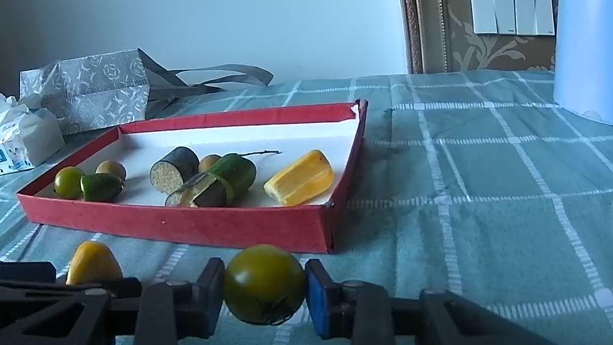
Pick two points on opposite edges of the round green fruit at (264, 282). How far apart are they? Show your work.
Actual span ≈ 2.8 cm
Endpoints: (264, 244), (264, 325)
Span in pixels = 325 − 244 = 81 px
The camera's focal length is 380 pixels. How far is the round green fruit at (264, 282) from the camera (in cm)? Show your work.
Distance = focal length × actual span ÷ span in pixels = 380 × 2.8 ÷ 81 = 13.1 cm
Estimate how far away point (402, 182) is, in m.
0.282
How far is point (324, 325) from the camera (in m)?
0.094
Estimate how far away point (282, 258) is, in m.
0.127
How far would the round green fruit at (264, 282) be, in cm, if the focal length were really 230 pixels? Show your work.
Distance = focal length × actual span ÷ span in pixels = 230 × 2.8 ÷ 81 = 8.0 cm
